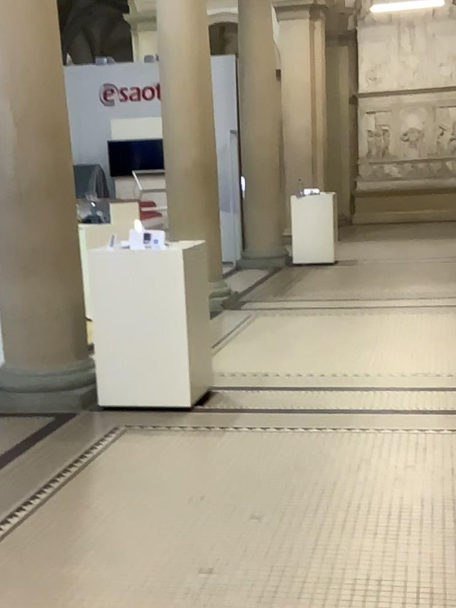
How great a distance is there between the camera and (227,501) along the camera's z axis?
170 inches

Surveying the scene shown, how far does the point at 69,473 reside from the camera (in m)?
4.84

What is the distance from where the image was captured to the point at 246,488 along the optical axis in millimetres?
4500

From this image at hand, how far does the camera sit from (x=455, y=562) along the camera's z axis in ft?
11.7
